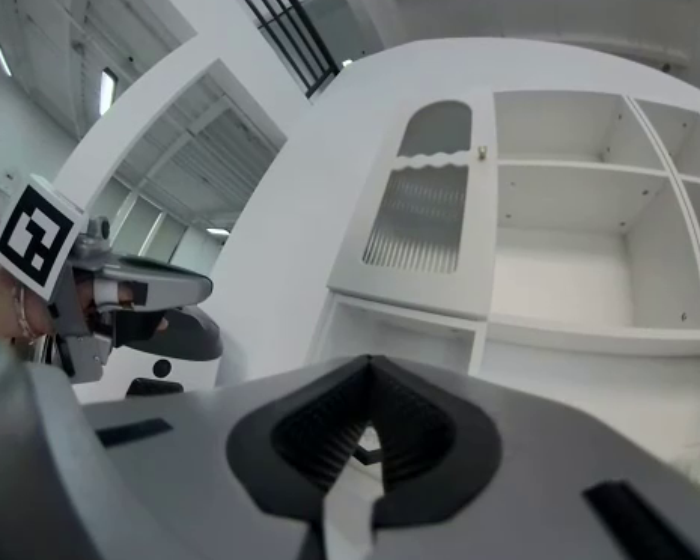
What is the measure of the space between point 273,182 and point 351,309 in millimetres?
1155

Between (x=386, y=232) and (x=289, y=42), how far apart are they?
2426 millimetres

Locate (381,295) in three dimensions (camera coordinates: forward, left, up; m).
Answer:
(0.384, -0.053, -0.028)

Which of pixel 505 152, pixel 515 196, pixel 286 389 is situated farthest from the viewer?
pixel 505 152

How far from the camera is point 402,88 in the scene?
42.26 inches

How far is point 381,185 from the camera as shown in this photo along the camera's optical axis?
477 millimetres

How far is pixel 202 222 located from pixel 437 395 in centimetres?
581.6

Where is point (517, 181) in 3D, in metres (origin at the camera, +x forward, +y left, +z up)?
(0.375, -0.356, 0.202)

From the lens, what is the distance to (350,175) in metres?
0.944

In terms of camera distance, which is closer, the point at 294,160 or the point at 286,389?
the point at 286,389

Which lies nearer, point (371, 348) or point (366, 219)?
point (366, 219)

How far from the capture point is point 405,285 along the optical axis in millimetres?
369

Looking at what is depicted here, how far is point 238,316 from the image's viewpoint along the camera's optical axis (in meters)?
0.975

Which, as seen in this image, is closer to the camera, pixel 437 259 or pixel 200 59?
pixel 437 259

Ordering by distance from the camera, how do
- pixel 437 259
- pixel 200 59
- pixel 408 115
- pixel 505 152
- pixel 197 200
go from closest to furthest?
pixel 437 259 < pixel 408 115 < pixel 505 152 < pixel 200 59 < pixel 197 200

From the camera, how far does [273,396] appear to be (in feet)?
0.252

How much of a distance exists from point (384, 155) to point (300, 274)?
53.9 centimetres

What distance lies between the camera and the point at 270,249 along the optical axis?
1.029m

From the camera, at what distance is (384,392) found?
0.100 m

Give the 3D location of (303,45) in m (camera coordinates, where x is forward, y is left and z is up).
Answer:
(1.534, 0.544, 2.281)

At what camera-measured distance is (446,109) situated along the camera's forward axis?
0.469 m

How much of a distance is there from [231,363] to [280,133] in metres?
1.547

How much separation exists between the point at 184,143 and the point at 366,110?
2.323m
